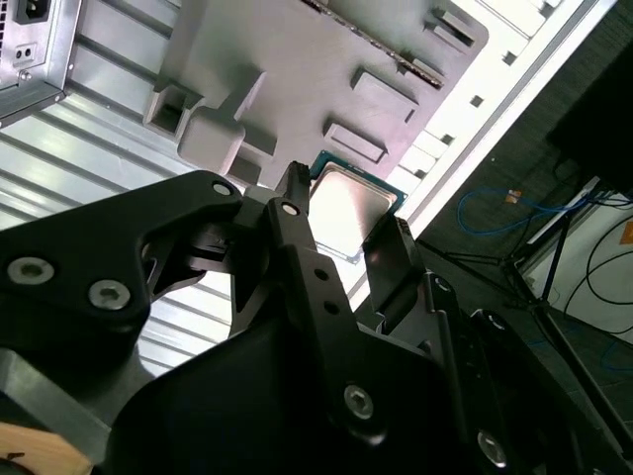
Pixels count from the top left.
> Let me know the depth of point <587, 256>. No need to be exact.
131cm
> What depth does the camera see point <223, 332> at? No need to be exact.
50cm
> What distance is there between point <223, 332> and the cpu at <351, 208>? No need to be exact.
40cm
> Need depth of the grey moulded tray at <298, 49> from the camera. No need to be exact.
31cm
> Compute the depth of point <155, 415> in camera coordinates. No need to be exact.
5cm
